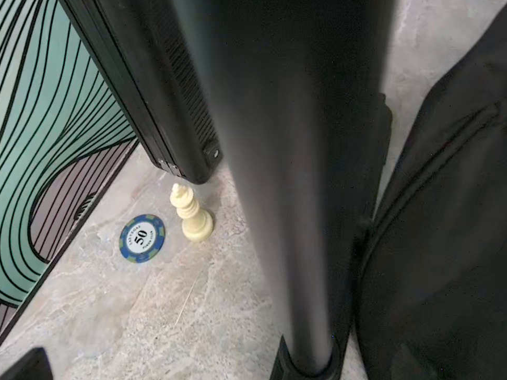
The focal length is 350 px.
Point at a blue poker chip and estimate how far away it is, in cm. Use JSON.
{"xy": [142, 237], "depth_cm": 30.3}
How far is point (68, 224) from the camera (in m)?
0.378
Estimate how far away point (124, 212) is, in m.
0.323
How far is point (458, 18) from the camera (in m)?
0.361
